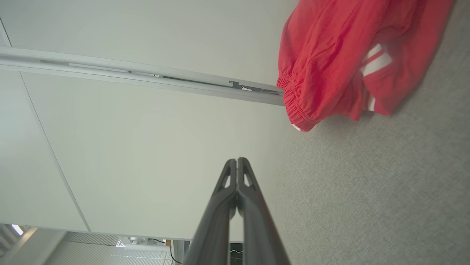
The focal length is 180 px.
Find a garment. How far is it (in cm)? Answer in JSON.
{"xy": [341, 63], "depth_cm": 14.9}
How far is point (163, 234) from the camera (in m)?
1.11
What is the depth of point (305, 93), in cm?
16.7
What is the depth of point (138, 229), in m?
1.08
